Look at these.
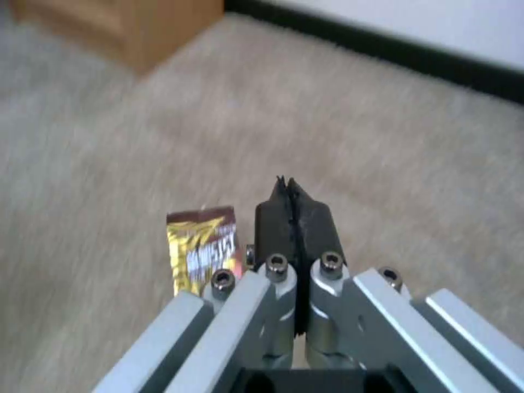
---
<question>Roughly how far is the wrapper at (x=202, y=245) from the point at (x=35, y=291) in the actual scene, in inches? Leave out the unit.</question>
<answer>8.0</answer>
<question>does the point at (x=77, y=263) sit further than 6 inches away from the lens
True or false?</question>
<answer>true</answer>
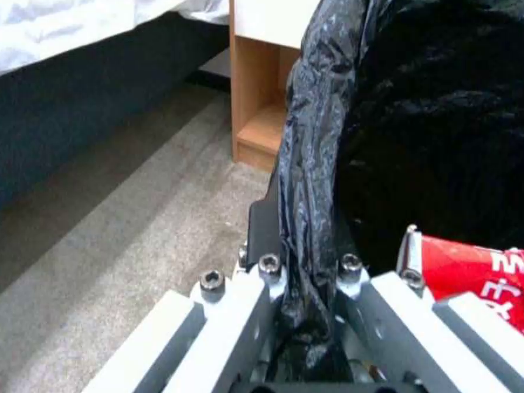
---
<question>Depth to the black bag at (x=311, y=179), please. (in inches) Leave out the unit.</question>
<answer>3.7</answer>
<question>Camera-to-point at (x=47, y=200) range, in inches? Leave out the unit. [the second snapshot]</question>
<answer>27.7</answer>
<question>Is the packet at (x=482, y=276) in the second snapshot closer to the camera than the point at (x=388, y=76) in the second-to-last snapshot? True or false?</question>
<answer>true</answer>
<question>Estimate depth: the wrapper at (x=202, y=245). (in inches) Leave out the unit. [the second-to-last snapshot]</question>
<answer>8.9</answer>
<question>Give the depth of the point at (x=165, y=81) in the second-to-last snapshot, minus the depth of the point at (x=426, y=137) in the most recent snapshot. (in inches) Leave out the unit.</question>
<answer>13.2</answer>
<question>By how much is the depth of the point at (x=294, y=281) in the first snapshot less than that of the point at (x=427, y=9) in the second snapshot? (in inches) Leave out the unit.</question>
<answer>2.1</answer>
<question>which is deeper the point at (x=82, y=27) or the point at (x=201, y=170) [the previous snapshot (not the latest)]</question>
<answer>point at (x=82, y=27)</answer>
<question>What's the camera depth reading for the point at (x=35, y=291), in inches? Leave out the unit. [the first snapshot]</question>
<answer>11.1</answer>
